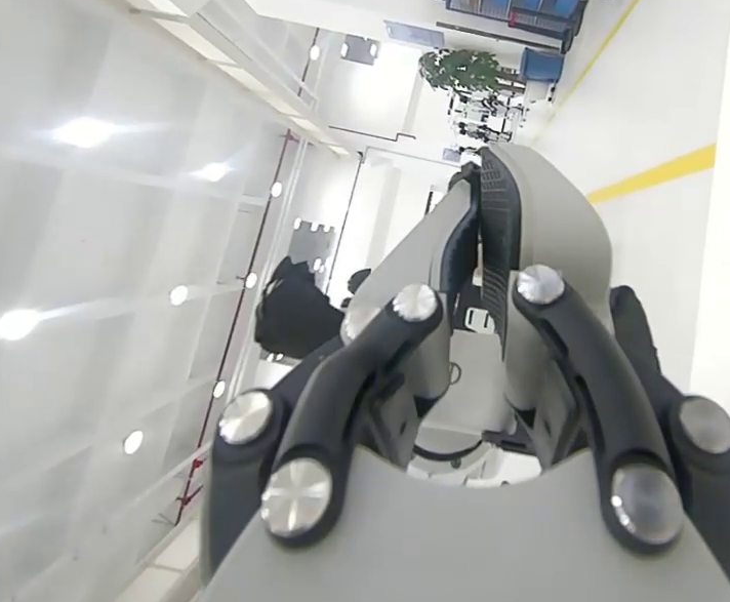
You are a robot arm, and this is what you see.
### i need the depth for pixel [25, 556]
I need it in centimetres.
Roughly 593.6cm

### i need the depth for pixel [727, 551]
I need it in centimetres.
Roughly 5.9cm

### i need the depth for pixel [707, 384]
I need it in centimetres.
Roughly 36.8cm

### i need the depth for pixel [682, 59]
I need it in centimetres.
Roughly 173.3cm

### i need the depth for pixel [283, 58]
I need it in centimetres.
Roughly 678.2cm

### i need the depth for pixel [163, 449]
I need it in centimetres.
Roughly 733.7cm

